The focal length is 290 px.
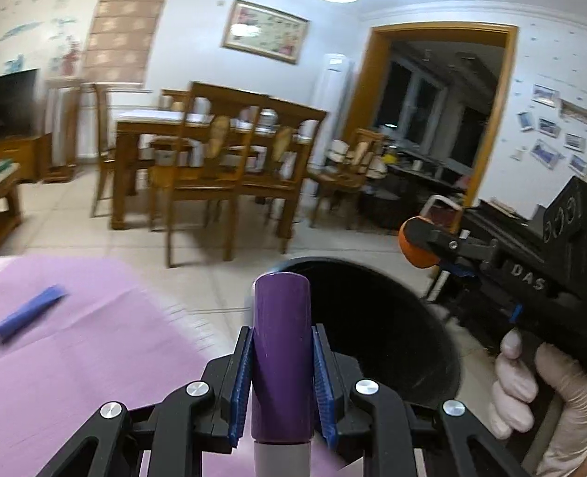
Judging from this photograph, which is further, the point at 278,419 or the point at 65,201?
the point at 65,201

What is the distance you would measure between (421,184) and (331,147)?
4.223 ft

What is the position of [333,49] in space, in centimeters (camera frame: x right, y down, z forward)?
(59.1, -272.5, 345.8)

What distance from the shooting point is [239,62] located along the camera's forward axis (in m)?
3.125

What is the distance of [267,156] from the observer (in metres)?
1.845

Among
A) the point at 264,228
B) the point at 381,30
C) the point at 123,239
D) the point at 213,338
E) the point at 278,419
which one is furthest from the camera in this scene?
the point at 381,30

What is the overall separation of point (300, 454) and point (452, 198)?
4352 millimetres

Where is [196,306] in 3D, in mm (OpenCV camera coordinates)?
(-496, 342, 1393)

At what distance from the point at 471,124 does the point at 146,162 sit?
18.338 ft

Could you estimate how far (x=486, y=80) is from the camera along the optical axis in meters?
3.347

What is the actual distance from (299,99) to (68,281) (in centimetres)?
395.9

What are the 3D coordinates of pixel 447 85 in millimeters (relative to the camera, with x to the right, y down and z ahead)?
(2944, -2995, 4371)

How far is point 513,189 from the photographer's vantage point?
1736 mm

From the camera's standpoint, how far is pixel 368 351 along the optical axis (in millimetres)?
475

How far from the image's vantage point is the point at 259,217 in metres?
2.678

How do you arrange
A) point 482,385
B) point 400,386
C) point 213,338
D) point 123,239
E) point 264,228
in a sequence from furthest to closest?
point 264,228 > point 123,239 > point 482,385 > point 400,386 > point 213,338

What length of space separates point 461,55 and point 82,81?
4935mm

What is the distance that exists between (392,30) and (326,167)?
2.184 m

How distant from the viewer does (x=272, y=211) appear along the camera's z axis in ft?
8.539

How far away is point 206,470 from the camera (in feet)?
0.451

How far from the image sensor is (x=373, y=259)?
8.258 ft

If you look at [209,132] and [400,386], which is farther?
[209,132]

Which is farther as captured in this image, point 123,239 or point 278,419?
point 123,239
